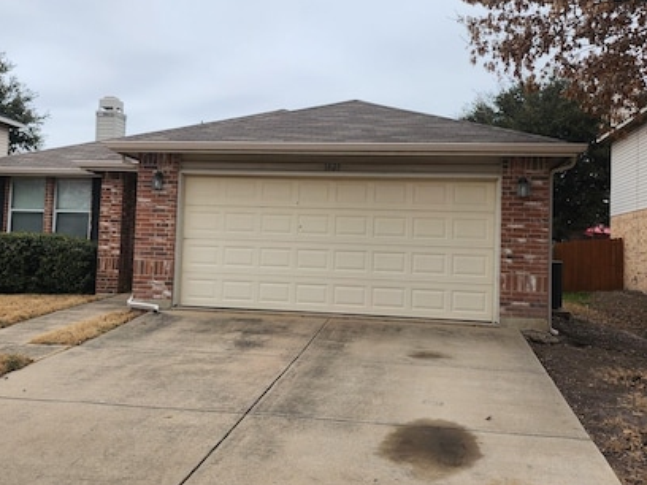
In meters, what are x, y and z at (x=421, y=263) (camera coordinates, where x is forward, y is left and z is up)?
(9.92, -1.43, -0.31)

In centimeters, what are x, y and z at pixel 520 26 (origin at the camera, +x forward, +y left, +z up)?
(811, -242, 266)

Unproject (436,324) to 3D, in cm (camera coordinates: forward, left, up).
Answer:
(971, -162, -116)

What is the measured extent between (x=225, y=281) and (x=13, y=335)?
318 centimetres

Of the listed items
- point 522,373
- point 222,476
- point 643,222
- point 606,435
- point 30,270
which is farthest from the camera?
point 643,222

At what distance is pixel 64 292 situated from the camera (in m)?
12.7

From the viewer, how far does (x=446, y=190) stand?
9.88 m

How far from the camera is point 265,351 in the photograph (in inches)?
308

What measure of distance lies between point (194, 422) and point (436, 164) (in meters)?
5.90

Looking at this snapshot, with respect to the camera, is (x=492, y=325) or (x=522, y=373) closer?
(x=522, y=373)

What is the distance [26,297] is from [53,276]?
0.73m

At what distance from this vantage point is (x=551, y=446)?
4960mm

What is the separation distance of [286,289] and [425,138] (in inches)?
122

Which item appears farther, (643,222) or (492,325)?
(643,222)

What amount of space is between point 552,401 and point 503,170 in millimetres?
4373

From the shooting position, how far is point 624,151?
21.5 m

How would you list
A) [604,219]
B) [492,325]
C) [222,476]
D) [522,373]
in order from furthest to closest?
1. [604,219]
2. [492,325]
3. [522,373]
4. [222,476]

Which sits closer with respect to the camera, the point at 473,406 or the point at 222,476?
the point at 222,476

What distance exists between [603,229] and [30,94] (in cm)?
2827

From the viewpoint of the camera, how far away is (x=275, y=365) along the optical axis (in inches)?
282

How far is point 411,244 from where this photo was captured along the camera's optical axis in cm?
993

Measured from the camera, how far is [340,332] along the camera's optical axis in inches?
352

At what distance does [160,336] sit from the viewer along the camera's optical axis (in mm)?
8573
